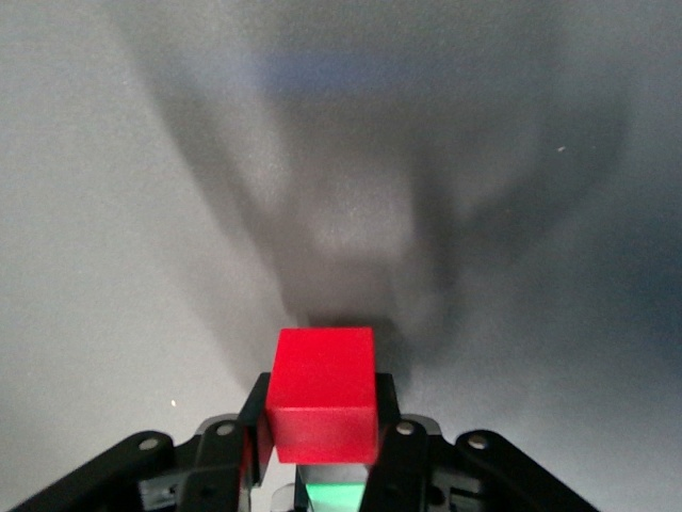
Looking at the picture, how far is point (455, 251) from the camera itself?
0.15 m

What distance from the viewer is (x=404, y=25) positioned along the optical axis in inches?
4.27

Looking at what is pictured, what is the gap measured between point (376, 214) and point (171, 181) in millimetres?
70

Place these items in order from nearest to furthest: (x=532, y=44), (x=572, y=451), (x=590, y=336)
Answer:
(x=532, y=44) → (x=590, y=336) → (x=572, y=451)

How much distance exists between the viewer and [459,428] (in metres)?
0.21

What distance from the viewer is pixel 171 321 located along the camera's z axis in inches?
6.88

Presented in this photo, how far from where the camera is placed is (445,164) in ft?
0.42

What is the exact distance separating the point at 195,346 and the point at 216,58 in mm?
121

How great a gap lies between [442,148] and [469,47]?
0.094ft

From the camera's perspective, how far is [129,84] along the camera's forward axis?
11.9 centimetres

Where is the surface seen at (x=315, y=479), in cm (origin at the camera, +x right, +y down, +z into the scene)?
(-1.2, 9.8, 18.1)

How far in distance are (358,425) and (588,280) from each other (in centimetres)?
10.0

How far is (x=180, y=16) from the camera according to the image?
109 millimetres

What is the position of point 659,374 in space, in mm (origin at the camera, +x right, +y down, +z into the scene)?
(139, 51, 179)

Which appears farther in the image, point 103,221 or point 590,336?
point 590,336

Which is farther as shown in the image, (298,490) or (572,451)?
(572,451)

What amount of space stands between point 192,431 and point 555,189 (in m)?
0.21

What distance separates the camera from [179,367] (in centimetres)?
19.2

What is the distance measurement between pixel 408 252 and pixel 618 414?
0.467 feet

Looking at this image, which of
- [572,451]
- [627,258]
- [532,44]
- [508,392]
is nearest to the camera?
[532,44]

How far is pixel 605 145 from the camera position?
12.3 cm

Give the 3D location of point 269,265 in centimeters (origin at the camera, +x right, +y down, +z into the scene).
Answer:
(-2.8, 0.3, 15.4)
